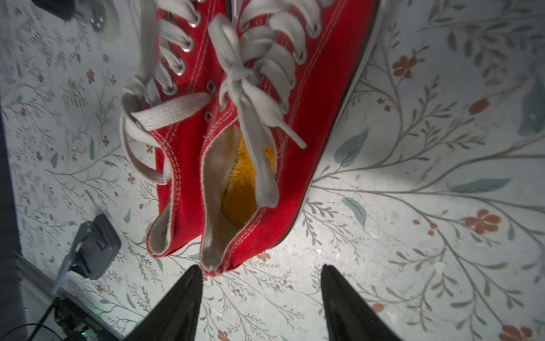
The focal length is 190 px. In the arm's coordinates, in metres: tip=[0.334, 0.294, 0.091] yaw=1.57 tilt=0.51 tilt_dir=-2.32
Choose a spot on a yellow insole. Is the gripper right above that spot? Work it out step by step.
Yellow insole: pixel (241, 176)
Going straight down, the gripper lands at: (291, 231)
Error right in the picture ≈ -0.034 m
Error up in the picture ≈ 0.039 m
Picture right, in the arm's axes = (cos(yaw), sin(yaw)) = (cos(1.57), sin(1.57)) = (0.001, 1.000)
Picture up, in the arm's axes = (-sin(yaw), cos(yaw)) = (-1.000, 0.001)
Move = error right * picture right + error up * picture up = -0.034 * (0.001, 1.000) + 0.039 * (-1.000, 0.001) = (-0.039, -0.034) m
Target = tip + move = (0.334, 0.294) + (-0.039, -0.034) = (0.295, 0.260) m
Distance to move = sqrt((-0.039)^2 + (-0.034)^2) = 0.052 m
Lined up (within 0.02 m)? 0.052 >= 0.02, so no
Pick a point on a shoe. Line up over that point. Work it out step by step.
Shoe: pixel (174, 82)
Going straight down, the gripper lands at: (291, 231)
Error right in the picture ≈ -0.071 m
Error up in the picture ≈ 0.098 m
Picture right, in the arm's axes = (cos(yaw), sin(yaw)) = (cos(1.57), sin(1.57)) = (0.001, 1.000)
Picture up, in the arm's axes = (-sin(yaw), cos(yaw)) = (-1.000, 0.001)
Move = error right * picture right + error up * picture up = -0.071 * (0.001, 1.000) + 0.098 * (-1.000, 0.001) = (-0.098, -0.071) m
Target = tip + move = (0.334, 0.294) + (-0.098, -0.071) = (0.236, 0.223) m
Distance to move = sqrt((-0.098)^2 + (-0.071)^2) = 0.121 m
Lined up to begin with (within 0.02 m)? 0.121 >= 0.02, so no
